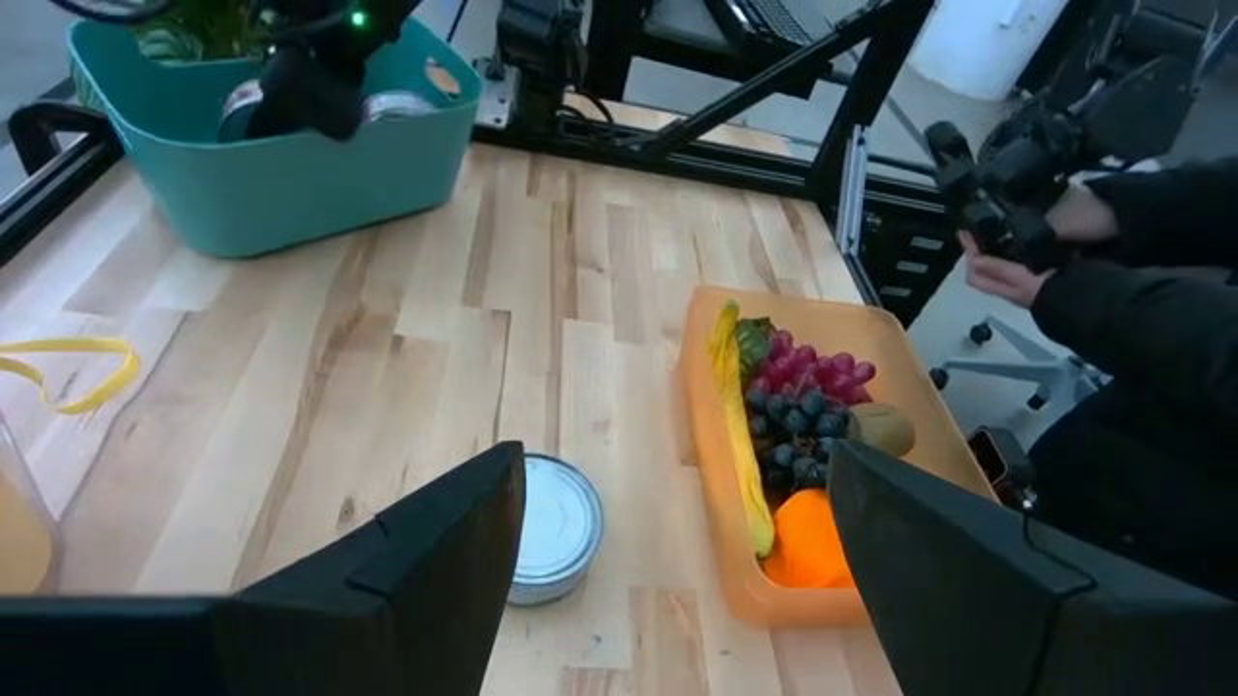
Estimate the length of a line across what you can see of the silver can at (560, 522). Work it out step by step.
True size ≈ 8.0 cm
Edge pixels: (552, 600), (567, 463)
Size in pixels = sqrt((567 - 552)^2 + (600 - 463)^2) = 138 px
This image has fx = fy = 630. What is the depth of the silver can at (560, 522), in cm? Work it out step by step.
Distance = focal length * true size / size in pixels = 630 * 8.0 / 138 = 36.5 cm
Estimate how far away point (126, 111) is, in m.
0.497
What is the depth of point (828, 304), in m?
0.528
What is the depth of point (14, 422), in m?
0.368
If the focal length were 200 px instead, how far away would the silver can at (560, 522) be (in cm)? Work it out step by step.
Distance = focal length * true size / size in pixels = 200 * 8.0 / 138 = 11.6 cm
